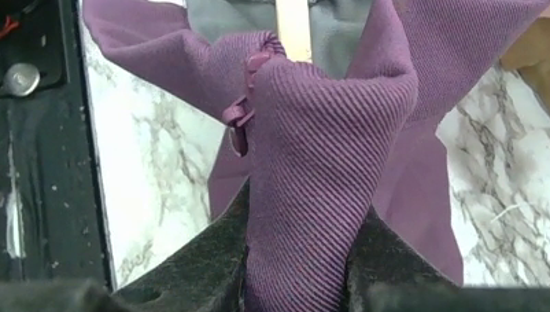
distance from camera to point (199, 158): 49 cm
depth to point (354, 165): 9 cm
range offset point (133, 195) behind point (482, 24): 36 cm
